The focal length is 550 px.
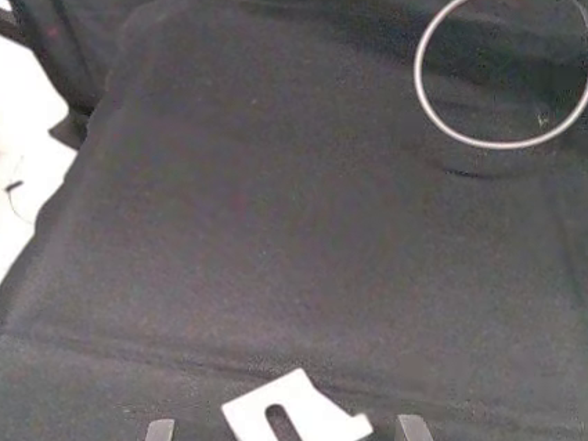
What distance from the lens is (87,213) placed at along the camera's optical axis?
25.9 centimetres

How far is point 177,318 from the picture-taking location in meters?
0.230

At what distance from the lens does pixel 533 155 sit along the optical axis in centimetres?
31.1

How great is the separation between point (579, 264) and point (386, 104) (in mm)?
133

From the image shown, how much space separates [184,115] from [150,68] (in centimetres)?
4.8

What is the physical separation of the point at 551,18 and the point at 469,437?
305mm

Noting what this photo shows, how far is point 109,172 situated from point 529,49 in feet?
0.907

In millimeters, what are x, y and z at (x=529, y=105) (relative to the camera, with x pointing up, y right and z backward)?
(67, 137, -336)

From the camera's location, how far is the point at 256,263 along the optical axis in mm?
252

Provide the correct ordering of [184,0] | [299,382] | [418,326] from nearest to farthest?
[299,382], [418,326], [184,0]

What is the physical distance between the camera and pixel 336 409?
0.201 meters

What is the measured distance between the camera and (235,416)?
19.8cm

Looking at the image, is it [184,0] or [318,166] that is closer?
[318,166]

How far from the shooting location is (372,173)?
0.293m

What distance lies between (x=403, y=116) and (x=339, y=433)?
204mm

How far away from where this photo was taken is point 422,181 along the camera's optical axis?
0.292 m

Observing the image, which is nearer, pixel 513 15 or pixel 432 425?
pixel 432 425

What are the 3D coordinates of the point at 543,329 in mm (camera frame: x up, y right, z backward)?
(-48, 108, -245)

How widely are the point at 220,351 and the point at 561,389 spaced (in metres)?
0.140

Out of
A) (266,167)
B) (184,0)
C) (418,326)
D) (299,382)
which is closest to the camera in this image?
(299,382)

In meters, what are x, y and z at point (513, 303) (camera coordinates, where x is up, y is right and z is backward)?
(-0.038, 0.098, -0.252)

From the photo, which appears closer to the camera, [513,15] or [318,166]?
[318,166]

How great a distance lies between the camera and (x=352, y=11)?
0.380 meters
